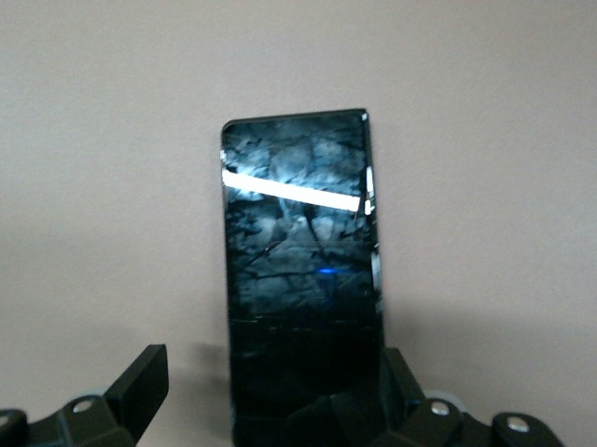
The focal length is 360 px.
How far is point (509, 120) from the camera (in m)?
0.174
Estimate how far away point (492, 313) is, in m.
0.169
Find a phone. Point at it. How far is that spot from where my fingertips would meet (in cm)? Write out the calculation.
Where the fingertips would meet: at (277, 356), depth ≈ 16.4 cm
Phone: at (305, 318), depth ≈ 16.4 cm
Forward = object depth - fingertip depth = 16.4 - 16.4 = 0.0 cm
Right of the fingertips ≈ 1.3 cm
Down from the fingertips ≈ -1.7 cm
Total distance = sqrt(forward^2 + right^2 + down^2) = sqrt(0.0^2 + 1.3^2 + (-1.7)^2) = 2.1 cm
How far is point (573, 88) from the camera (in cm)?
17.2
